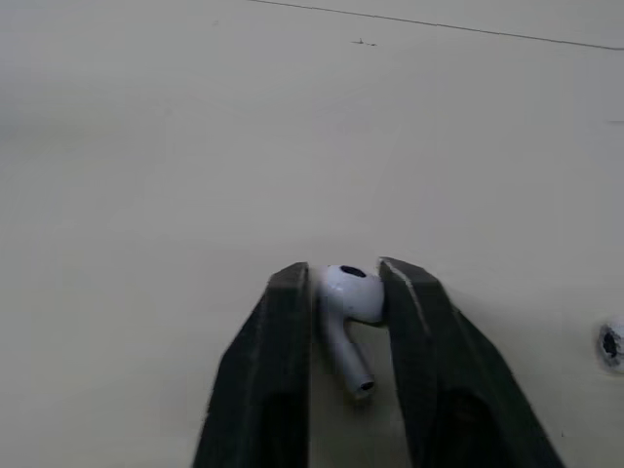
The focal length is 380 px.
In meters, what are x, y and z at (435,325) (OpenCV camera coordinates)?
(0.021, 0.016, 0.067)

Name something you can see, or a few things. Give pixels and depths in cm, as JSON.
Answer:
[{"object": "white earbud", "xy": [351, 293], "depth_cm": 8.8}]

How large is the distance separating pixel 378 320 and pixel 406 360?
0.052 feet

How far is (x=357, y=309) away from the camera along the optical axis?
87 mm

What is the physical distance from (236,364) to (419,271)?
0.043m

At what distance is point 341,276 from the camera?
0.090 m

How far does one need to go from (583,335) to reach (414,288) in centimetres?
4.6

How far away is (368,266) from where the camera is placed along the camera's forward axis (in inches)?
3.87

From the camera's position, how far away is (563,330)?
0.086 meters

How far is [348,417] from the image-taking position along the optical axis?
0.083m

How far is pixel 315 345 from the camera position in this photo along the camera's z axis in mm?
91

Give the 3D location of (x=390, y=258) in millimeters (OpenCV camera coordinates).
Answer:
(19, 6, 94)

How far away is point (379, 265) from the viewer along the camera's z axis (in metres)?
0.094

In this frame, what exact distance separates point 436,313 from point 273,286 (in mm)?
31

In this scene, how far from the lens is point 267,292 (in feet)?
0.243
